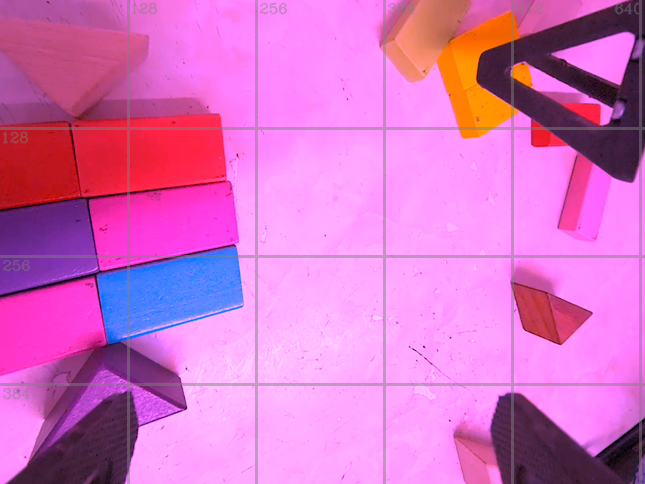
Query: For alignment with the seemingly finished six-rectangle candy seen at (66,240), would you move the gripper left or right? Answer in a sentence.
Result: Relative to the gripper, the seemingly finished six-rectangle candy seen at (66,240) is on the left.
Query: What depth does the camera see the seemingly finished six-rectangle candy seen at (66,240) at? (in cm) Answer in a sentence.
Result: Looking through the camera, the seemingly finished six-rectangle candy seen at (66,240) is about 15.2 cm away.
